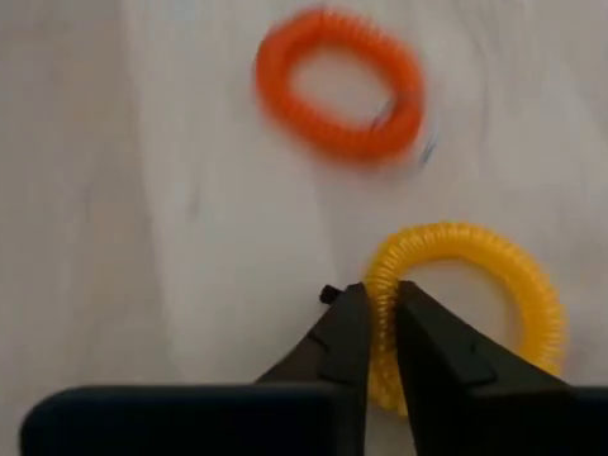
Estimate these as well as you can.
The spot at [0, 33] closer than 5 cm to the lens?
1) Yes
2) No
2
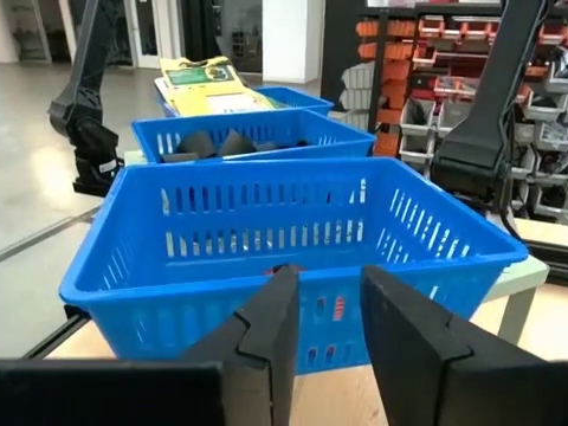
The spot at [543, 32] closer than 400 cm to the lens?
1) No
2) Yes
2
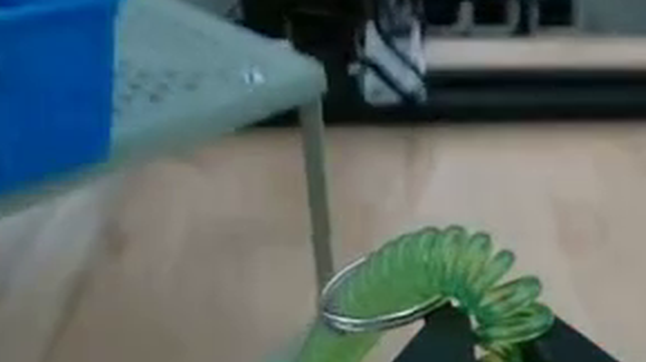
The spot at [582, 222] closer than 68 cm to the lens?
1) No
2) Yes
2
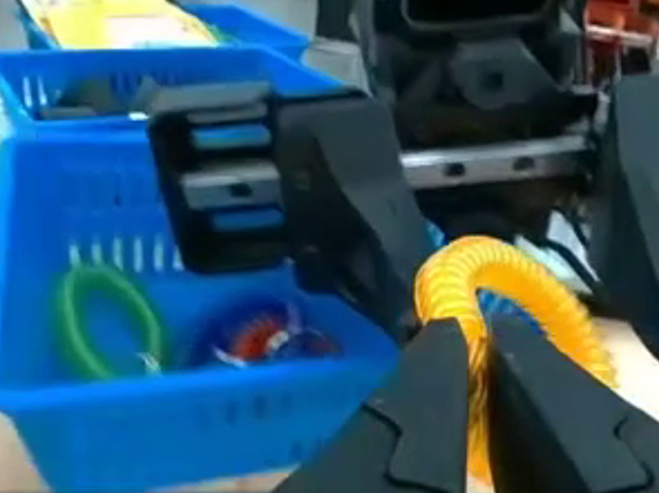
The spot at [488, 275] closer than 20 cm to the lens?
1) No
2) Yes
2
